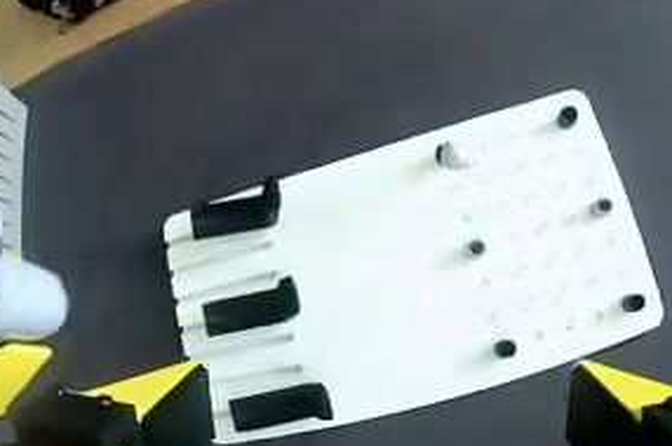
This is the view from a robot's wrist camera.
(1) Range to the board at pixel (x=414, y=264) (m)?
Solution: 0.294 metres
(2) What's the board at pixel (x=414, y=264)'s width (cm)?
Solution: 16.1 centimetres
